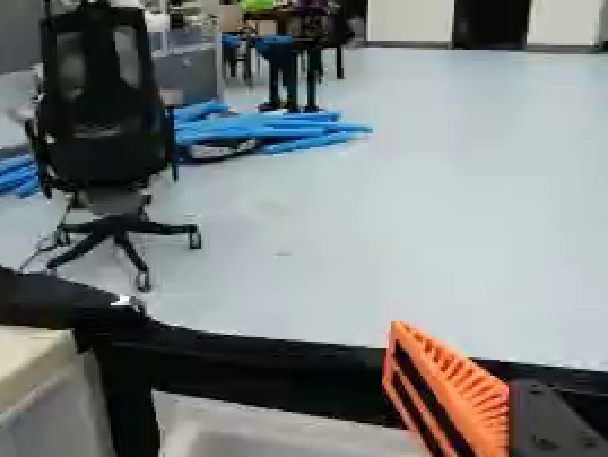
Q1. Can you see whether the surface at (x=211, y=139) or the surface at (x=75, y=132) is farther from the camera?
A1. The surface at (x=211, y=139)

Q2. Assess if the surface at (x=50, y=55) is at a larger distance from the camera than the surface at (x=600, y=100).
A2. No

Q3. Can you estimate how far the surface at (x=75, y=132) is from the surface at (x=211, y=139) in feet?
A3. 5.0 feet

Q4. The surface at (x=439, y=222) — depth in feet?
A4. 8.0 feet

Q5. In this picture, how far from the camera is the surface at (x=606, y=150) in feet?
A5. 10.9 feet

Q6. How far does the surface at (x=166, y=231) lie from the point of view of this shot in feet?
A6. 7.1 feet

